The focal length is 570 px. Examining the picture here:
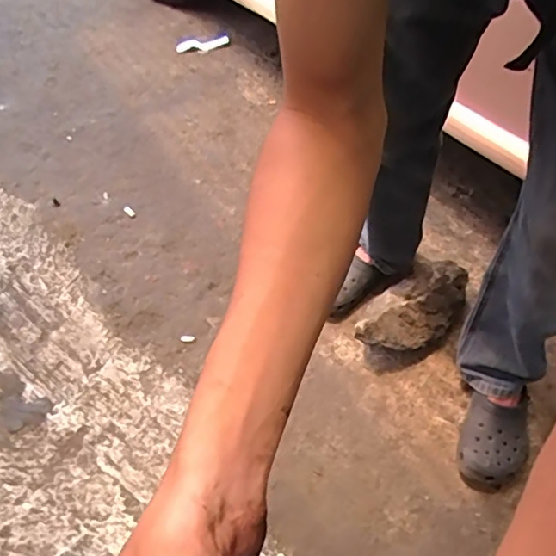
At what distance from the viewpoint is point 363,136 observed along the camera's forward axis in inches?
14.20

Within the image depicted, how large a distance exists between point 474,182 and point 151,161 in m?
0.78

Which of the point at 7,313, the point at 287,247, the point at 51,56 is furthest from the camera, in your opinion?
the point at 51,56

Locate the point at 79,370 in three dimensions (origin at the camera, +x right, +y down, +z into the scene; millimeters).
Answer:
(-383, 179, 1095)

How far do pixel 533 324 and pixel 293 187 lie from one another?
1.811 feet

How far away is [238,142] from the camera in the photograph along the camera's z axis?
1436 mm

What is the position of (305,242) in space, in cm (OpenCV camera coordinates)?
(1.6, -2.1, 32.8)

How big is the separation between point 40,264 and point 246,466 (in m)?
1.08

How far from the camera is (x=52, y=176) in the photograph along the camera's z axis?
1381 millimetres

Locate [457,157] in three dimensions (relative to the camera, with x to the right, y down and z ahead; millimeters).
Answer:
(433, -290, 1367)

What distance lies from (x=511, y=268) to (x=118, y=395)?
0.72 m

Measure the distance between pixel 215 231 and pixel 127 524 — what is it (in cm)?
62.3

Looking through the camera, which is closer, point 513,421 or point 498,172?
point 513,421

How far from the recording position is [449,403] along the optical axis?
1005 millimetres

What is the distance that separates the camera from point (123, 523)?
0.93m

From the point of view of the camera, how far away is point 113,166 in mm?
1389

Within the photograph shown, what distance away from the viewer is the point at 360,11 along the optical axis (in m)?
0.30

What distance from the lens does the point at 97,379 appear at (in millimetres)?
1077

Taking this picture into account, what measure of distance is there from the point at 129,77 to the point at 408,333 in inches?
43.23

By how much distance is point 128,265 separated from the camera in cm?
119.3

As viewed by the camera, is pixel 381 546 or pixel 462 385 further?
pixel 462 385

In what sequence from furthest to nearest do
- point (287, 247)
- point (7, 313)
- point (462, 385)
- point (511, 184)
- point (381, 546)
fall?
point (511, 184)
point (7, 313)
point (462, 385)
point (381, 546)
point (287, 247)
